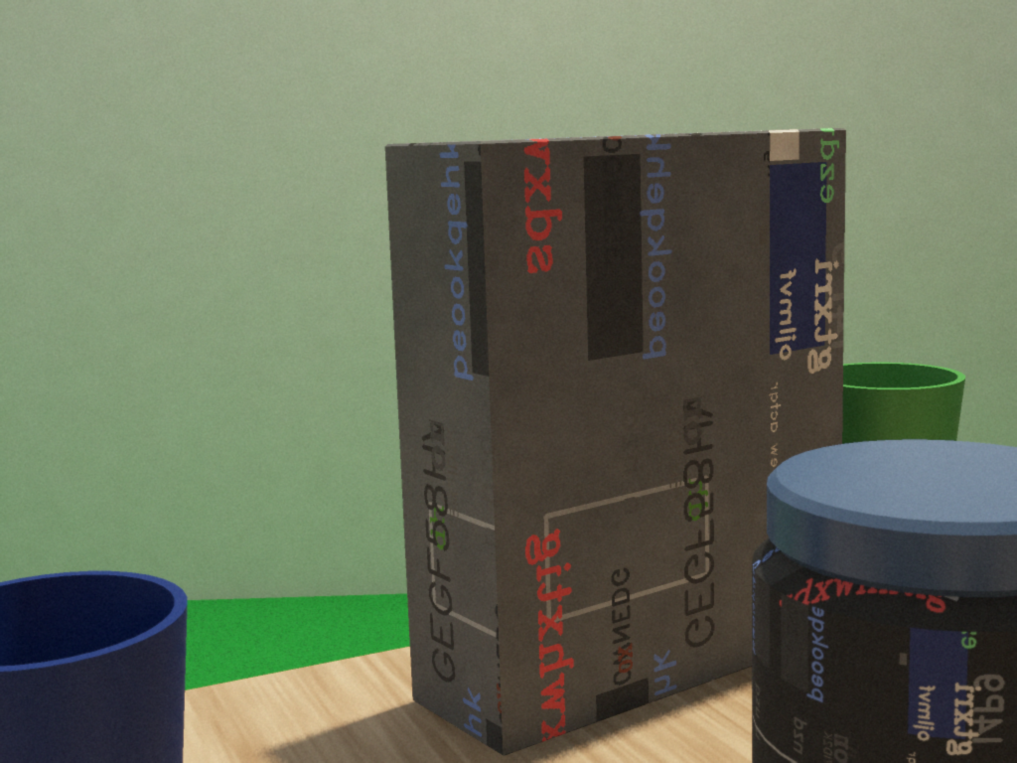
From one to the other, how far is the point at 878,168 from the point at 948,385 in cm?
259.8

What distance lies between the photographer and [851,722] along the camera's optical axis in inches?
10.38

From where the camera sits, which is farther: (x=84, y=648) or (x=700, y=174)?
(x=700, y=174)

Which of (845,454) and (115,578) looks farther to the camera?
(115,578)

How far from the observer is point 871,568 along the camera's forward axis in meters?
0.259

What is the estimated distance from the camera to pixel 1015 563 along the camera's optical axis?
25.1 cm

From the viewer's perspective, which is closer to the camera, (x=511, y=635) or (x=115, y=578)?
(x=115, y=578)

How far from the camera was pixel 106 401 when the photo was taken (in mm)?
3123

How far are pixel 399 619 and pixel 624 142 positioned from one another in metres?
2.686

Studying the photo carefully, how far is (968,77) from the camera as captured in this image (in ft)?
9.770

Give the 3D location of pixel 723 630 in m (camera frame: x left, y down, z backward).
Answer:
(-0.081, 0.093, -0.497)

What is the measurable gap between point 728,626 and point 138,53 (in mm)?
2770

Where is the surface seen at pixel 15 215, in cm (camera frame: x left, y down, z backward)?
(113.4, -38.2, -304.5)

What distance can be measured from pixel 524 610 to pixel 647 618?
0.056 meters

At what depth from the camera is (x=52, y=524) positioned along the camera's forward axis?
3.179m

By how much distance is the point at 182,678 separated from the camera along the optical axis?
1.027 ft

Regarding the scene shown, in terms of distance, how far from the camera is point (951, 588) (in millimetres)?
253
